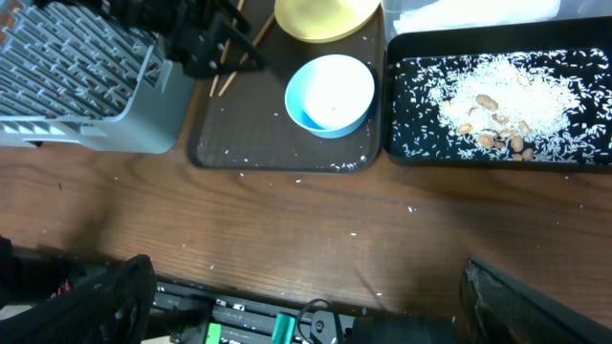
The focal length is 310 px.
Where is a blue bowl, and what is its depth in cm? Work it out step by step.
Location: (330, 87)
Edge pixels: (293, 76), (366, 112)
Apparent span = √((366 - 293)² + (112 - 76)²) = 81 px
True span ≈ 11.3 cm
Depth = focal length · true span / apparent span = 310 · 11.3 / 81 = 43.2 cm
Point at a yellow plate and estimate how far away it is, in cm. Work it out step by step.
Location: (317, 20)
Edge pixels: (277, 21), (366, 21)
Apparent span = 366 - 277 = 89 px
True span ≈ 15.0 cm
Depth = focal length · true span / apparent span = 310 · 15.0 / 89 = 52.2 cm
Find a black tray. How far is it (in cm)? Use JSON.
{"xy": [580, 34], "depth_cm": 37.1}
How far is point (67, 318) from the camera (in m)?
0.065
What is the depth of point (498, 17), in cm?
39.3
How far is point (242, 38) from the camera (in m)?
0.315
